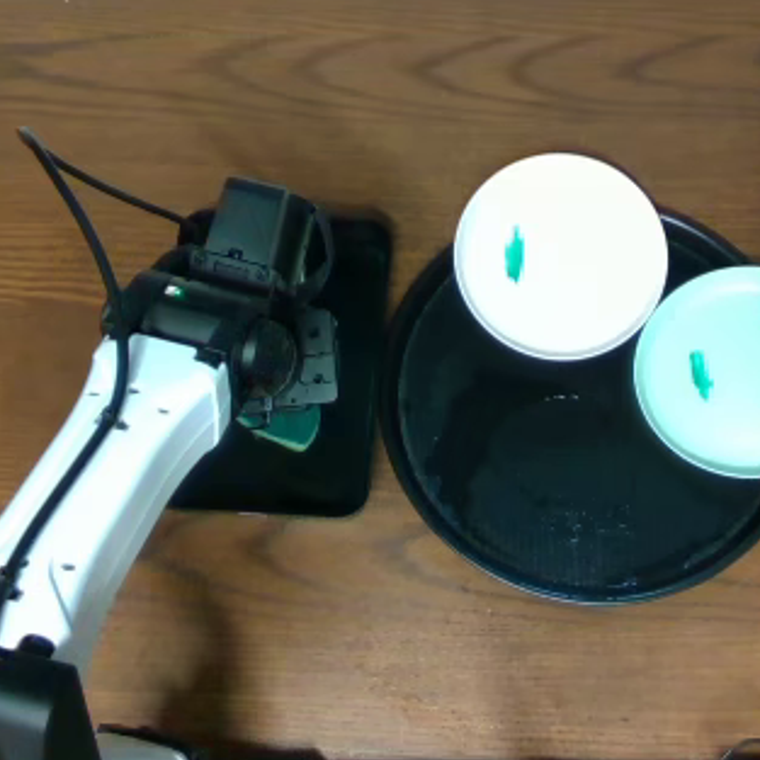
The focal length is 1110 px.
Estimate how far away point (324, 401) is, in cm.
74.6
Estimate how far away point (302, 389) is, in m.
0.747
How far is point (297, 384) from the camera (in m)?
0.748
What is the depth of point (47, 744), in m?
0.407
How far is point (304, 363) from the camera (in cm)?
74.8
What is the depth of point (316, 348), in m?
0.749
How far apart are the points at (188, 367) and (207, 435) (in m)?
0.040
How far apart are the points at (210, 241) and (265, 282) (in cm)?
4.1
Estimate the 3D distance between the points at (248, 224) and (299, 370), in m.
0.143
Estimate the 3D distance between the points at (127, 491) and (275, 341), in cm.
14.8
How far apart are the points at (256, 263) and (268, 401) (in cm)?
14.5
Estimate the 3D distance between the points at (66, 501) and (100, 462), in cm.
2.5
